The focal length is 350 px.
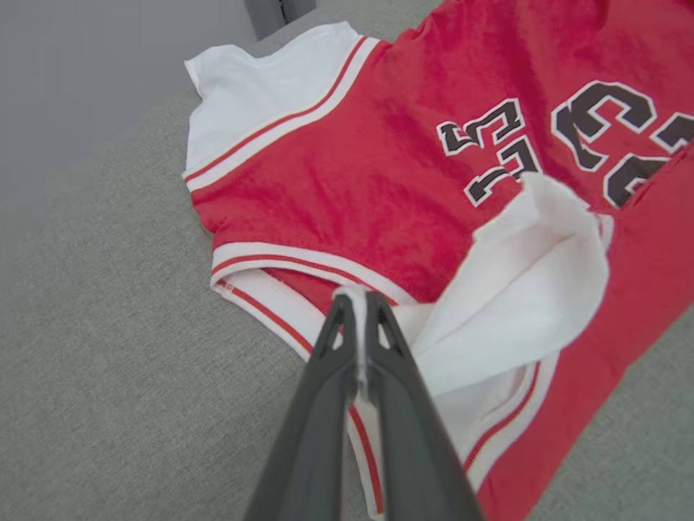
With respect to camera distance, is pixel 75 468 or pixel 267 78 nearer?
pixel 75 468

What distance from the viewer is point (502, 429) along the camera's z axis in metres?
0.14

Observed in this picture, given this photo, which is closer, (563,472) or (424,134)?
(563,472)

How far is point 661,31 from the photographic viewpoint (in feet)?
0.69

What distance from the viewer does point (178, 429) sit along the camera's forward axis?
17.5cm

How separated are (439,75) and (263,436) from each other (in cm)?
22.9

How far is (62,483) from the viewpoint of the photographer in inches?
6.90

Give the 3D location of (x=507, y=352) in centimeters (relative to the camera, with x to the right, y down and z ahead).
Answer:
(5.4, 3.1, 11.5)

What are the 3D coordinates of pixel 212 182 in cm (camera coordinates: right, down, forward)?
(-7.9, -4.6, 21.6)

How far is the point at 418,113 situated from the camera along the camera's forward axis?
20.9 cm

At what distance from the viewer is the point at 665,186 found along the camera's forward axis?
0.545 feet

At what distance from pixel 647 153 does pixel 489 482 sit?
7.60 inches

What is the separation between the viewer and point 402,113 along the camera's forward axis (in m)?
0.21

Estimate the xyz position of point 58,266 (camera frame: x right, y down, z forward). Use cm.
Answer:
(-18.1, 0.4, 22.9)

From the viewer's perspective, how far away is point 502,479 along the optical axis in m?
0.14

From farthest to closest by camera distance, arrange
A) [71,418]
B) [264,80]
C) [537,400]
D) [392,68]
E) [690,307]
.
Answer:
[264,80]
[392,68]
[71,418]
[690,307]
[537,400]

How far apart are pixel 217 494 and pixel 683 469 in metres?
0.22

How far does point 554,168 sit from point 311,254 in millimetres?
141

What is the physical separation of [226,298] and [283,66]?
173 millimetres

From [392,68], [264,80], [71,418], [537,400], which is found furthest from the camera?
[264,80]

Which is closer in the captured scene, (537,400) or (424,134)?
(537,400)

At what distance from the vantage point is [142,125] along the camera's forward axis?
0.27m

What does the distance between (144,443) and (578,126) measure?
0.950 feet
